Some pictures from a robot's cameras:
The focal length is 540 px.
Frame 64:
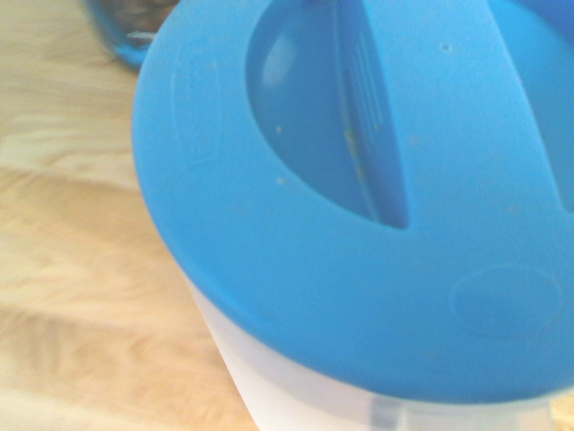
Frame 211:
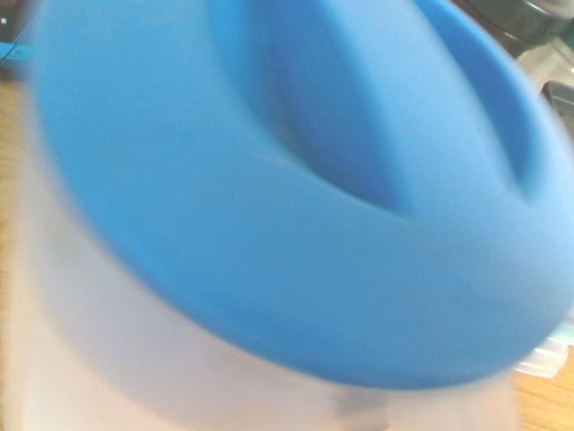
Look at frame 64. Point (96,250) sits 37.0 centimetres from the camera.
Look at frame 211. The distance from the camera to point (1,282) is 31.7 centimetres.
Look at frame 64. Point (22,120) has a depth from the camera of 41.7 centimetres.
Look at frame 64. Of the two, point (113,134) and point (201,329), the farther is point (113,134).
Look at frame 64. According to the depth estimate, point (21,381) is 33.3 centimetres from the camera.
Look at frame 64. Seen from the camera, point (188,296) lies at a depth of 35.6 centimetres.
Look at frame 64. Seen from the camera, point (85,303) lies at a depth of 35.4 centimetres.
